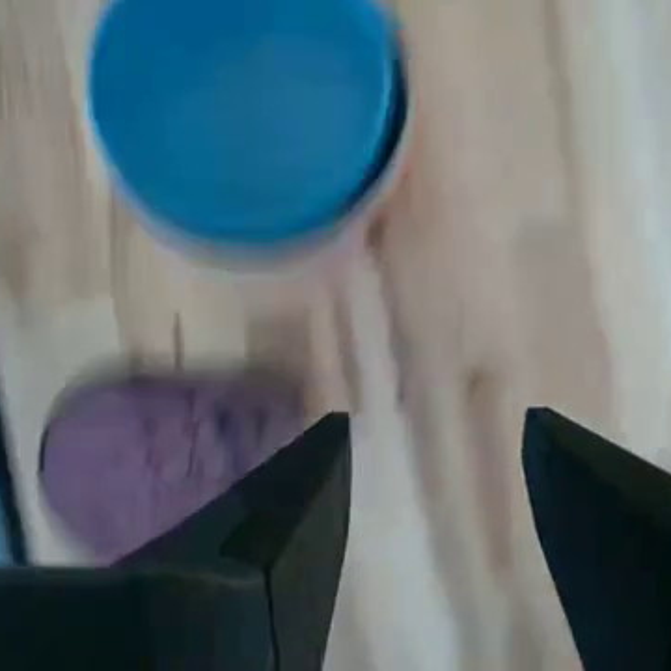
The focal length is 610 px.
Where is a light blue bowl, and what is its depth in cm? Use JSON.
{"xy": [241, 84], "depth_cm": 28.4}
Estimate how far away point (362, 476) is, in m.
0.39
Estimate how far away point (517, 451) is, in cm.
37.9
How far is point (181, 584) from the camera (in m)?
0.03
